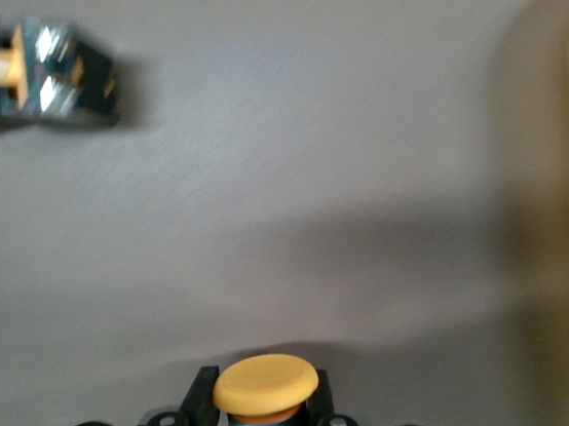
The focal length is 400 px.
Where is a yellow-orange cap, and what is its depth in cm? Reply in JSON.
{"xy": [261, 385], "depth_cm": 13.3}
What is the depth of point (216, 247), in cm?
17.5
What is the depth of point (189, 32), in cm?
16.2
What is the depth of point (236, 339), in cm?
18.2
